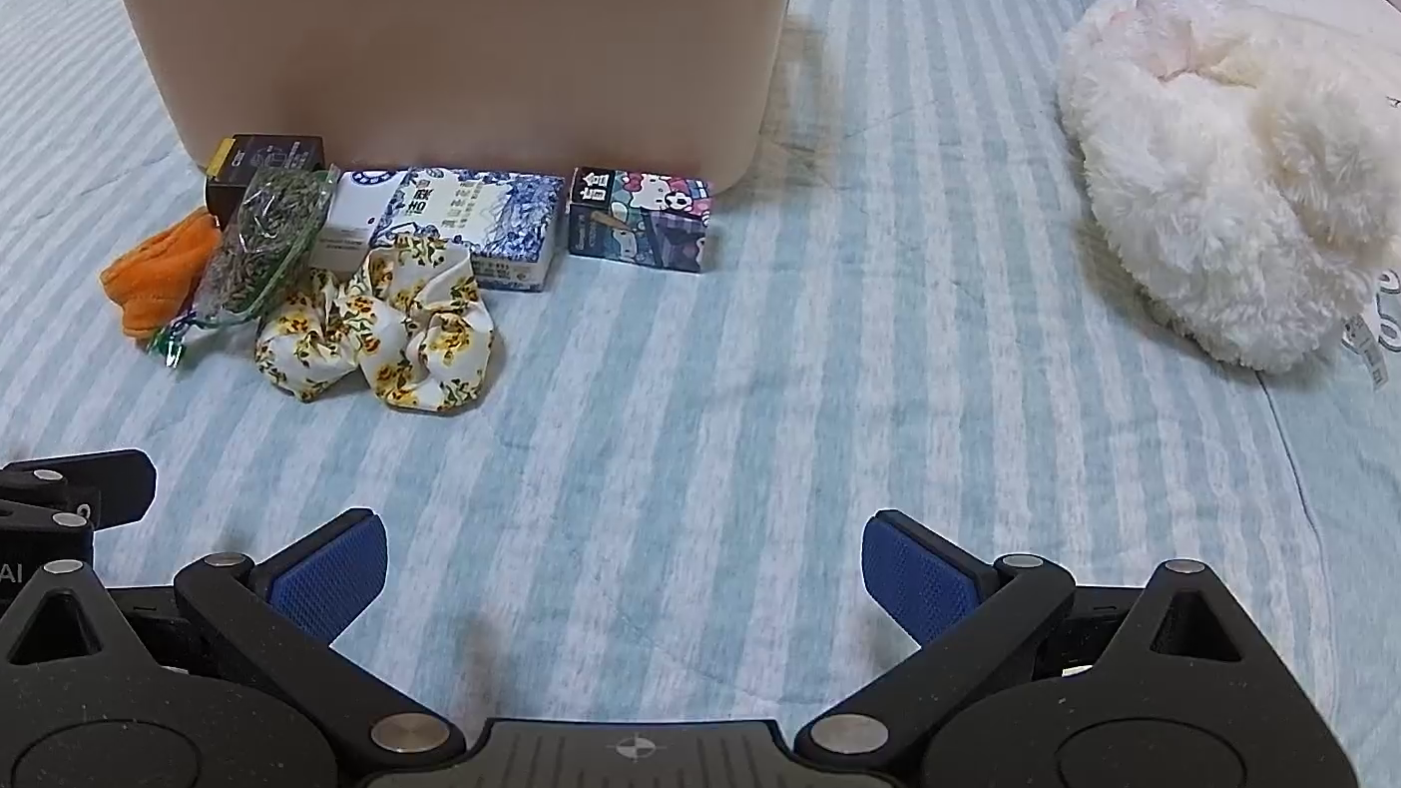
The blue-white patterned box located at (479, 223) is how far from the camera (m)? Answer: About 0.260 m from the camera.
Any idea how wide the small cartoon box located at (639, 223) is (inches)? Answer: Roughly 1.4 in.
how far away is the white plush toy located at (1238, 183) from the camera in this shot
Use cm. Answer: Somewhere near 21.6 cm.
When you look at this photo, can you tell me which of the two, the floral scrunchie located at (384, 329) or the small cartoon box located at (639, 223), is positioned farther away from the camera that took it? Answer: The small cartoon box is further.
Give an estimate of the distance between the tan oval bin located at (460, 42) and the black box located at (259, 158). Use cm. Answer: Somewhere around 9.2 cm.
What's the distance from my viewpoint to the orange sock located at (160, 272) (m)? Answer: It's 0.240 m away.
